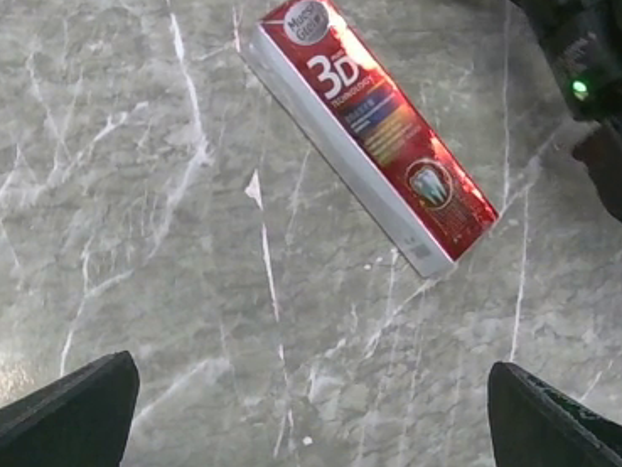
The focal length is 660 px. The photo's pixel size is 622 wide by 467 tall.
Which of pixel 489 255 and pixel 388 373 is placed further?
pixel 489 255

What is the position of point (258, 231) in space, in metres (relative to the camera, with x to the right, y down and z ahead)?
(-0.033, 0.000, 0.423)

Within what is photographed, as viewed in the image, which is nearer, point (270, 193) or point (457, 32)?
point (270, 193)

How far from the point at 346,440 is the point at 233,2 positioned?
300mm

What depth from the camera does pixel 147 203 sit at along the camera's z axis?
40.2cm

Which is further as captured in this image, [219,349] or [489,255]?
[489,255]

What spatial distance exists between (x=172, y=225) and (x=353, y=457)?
0.598ft

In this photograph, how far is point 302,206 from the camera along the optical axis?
1.439ft

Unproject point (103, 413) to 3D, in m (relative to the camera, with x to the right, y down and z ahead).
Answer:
(-0.041, 0.036, 0.129)

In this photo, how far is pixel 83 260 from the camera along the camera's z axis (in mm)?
380

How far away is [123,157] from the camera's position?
1.327 ft

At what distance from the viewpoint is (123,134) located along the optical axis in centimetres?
40.9

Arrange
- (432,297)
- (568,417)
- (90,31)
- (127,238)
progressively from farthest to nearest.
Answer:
(432,297) > (90,31) > (127,238) > (568,417)

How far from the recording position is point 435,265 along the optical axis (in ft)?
1.421

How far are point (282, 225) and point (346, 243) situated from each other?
0.149 feet

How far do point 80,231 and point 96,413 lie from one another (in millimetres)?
276

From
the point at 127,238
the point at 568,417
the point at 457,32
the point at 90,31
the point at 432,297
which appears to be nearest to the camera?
the point at 568,417

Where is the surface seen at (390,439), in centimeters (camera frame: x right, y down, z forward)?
(5.1, 13.3, 41.6)

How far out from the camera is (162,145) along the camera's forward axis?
41.5cm

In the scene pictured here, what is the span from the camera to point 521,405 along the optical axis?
4.67 inches

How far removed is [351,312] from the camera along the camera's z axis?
430mm

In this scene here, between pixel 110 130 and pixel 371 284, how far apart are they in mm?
190

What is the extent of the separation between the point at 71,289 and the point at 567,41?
1.050 ft
